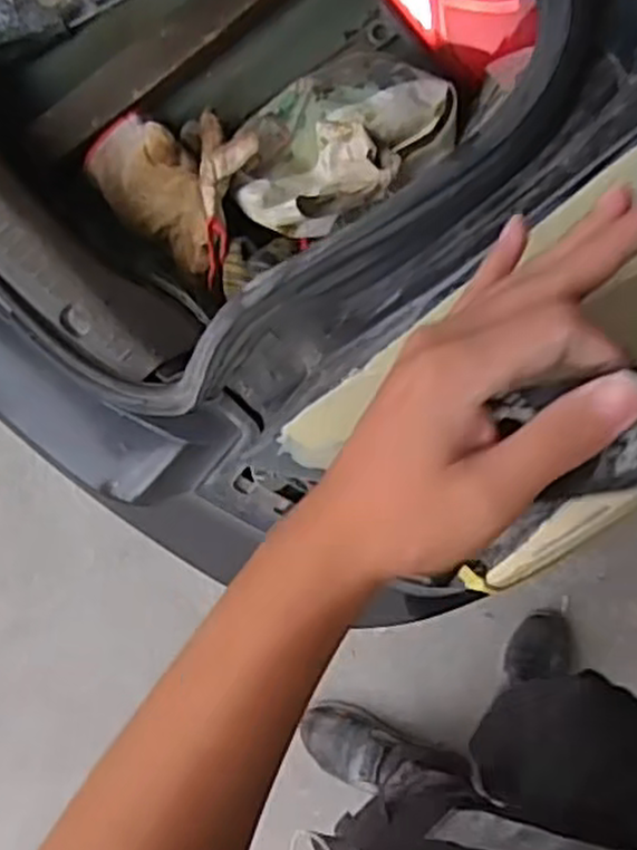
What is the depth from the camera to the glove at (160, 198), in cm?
92.9
